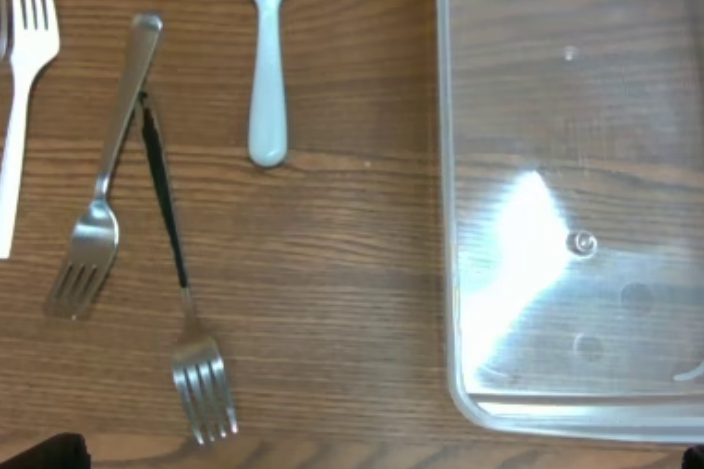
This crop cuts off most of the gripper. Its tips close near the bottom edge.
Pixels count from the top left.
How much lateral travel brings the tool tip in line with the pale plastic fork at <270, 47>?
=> left by 6.9 centimeters
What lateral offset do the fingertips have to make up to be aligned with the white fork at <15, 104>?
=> left by 21.3 centimeters
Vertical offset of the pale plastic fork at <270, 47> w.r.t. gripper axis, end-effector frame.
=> up by 2.5 centimeters
